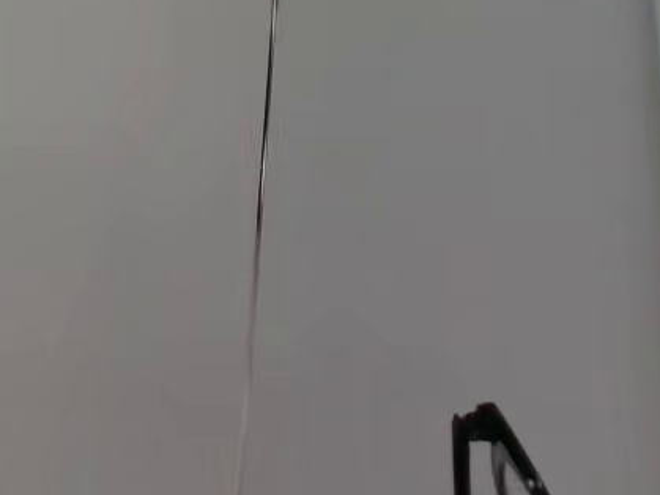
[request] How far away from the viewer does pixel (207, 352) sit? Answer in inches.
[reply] 29.4 in
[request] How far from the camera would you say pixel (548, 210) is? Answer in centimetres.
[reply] 81.4 cm
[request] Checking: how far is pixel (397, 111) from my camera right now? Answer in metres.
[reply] 0.809 m
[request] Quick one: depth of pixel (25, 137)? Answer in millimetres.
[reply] 765 mm
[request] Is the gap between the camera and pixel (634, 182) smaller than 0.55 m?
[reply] no
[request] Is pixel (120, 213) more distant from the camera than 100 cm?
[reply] no
